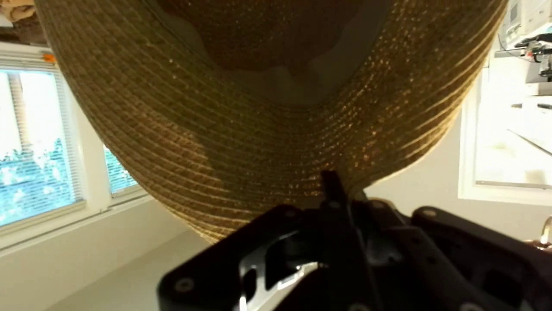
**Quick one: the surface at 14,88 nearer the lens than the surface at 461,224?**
no

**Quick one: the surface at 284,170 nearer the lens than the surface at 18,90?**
yes

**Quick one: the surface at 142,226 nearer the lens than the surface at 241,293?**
no

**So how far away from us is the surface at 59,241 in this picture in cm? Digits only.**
173

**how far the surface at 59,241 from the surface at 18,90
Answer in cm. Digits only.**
83

